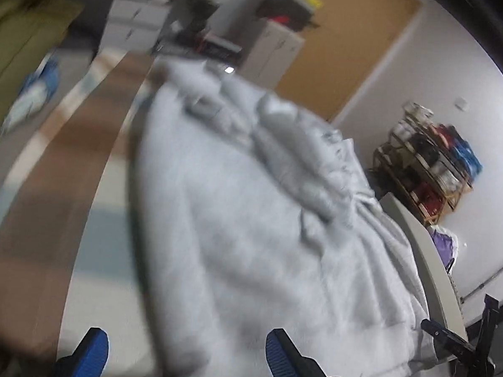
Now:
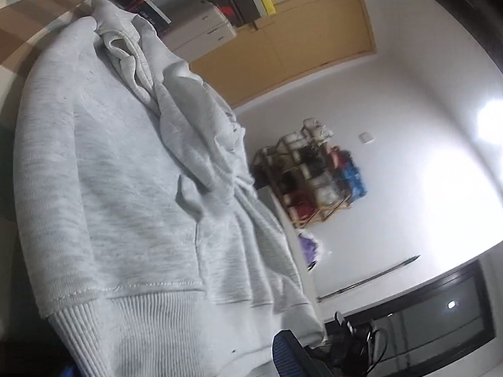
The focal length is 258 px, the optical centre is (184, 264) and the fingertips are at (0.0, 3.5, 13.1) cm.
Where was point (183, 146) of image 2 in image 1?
[297, 183]
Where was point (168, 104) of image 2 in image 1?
[270, 146]
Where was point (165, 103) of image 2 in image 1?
[267, 146]
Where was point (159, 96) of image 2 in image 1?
[259, 141]
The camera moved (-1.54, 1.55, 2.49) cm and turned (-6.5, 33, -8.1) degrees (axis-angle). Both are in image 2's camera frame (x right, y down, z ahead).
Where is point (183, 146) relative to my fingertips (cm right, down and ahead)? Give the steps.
Same point in image 1: (297, 183)
Lens distortion: too large to triangulate
Estimated depth: about 26.1 cm
Right of the camera: about -0.1 cm
Down from the camera: about -12.8 cm
From the fingertips = (right, down, depth) - fingertips = (-0.1, -12.8, 26.1) - (0.0, 3.5, 13.1) = (-0.1, -16.3, 13.0) cm
Between the fingers? no
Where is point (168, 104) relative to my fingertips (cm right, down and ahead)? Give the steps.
Same point in image 1: (270, 146)
Lens distortion: too large to triangulate
Estimated depth: about 25.8 cm
Right of the camera: about -1.9 cm
Down from the camera: about -18.6 cm
From the fingertips = (right, down, depth) - fingertips = (-1.9, -18.6, 25.8) - (0.0, 3.5, 13.1) = (-1.9, -22.1, 12.7) cm
Between the fingers? no
